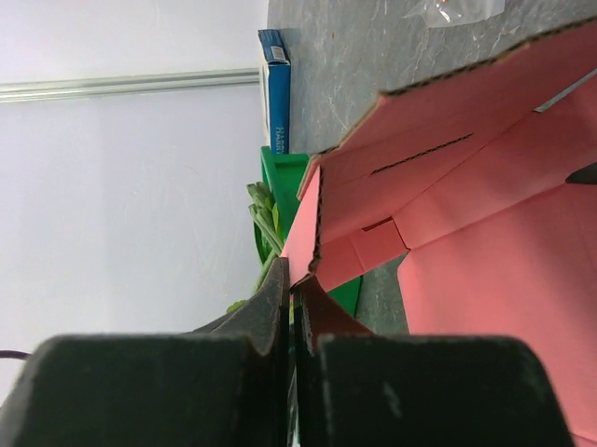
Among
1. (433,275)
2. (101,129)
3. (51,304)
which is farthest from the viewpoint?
(101,129)

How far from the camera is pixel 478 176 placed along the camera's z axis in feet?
0.480

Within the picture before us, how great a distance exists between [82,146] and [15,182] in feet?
0.515

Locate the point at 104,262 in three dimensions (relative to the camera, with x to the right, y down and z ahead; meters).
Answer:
(-0.413, 0.082, 0.780)

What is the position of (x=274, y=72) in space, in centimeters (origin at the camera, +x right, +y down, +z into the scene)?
(-3.2, -21.8, 52.1)

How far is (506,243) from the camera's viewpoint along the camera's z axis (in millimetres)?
141

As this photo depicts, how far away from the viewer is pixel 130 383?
1.24 inches

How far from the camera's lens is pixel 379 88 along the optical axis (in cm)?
23.9

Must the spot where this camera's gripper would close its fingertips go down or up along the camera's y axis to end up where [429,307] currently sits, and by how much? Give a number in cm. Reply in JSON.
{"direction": "down", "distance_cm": 3.0}

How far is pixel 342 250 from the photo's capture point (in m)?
0.202

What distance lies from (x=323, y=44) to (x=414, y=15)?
18.1cm

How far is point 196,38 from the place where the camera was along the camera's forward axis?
74.2 centimetres

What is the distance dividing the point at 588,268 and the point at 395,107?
8.9 centimetres

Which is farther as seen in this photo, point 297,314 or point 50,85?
point 50,85

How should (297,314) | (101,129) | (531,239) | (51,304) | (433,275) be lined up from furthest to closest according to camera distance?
(101,129)
(51,304)
(433,275)
(531,239)
(297,314)

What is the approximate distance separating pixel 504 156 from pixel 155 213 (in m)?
0.782

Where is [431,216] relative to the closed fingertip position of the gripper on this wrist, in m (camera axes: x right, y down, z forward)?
(0.070, -0.022, 0.033)

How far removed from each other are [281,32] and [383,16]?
388mm

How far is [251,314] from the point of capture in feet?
0.299

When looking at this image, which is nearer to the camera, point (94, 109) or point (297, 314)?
point (297, 314)

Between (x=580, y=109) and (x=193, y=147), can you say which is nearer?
(x=580, y=109)

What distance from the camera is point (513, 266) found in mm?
139

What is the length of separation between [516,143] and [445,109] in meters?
0.064

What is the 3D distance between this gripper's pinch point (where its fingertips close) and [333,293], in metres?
0.183

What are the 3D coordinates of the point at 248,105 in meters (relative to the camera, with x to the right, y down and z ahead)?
(-0.115, -0.283, 0.871)

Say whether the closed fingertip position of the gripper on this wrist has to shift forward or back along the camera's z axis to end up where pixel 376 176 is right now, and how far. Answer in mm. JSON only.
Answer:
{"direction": "back", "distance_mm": 35}

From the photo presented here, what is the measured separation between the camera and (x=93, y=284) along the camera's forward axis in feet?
2.527
